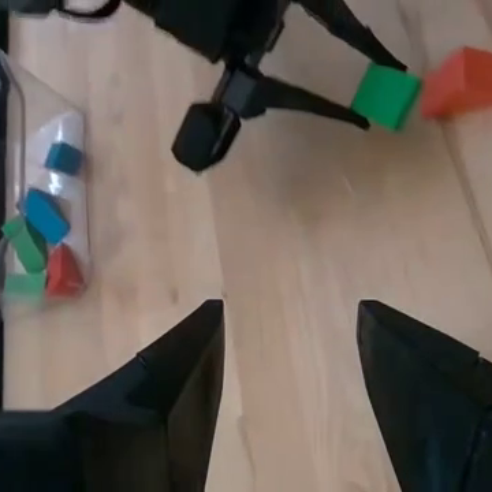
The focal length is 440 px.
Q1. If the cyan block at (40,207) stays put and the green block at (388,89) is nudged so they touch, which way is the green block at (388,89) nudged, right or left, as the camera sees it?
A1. left

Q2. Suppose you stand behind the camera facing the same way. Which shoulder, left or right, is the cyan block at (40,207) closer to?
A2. left

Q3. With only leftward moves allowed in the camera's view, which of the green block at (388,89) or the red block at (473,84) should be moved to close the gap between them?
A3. the red block

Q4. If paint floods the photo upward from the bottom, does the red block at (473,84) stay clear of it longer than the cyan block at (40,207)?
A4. yes

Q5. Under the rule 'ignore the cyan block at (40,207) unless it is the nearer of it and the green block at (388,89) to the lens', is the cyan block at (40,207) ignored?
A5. yes

